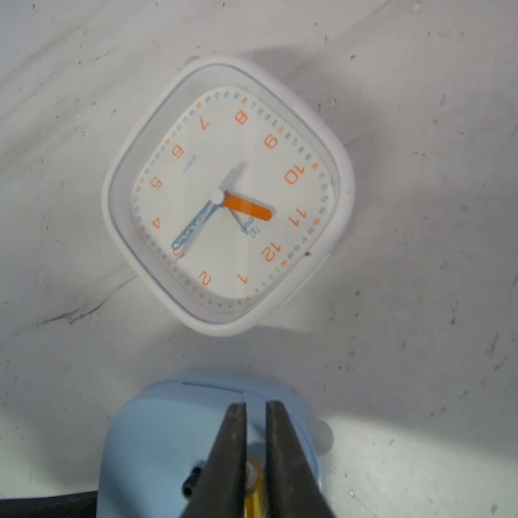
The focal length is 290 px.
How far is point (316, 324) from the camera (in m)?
0.14
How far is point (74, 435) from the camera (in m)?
0.18
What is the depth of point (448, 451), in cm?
11.7
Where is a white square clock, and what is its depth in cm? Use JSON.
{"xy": [228, 187], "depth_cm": 12.3}
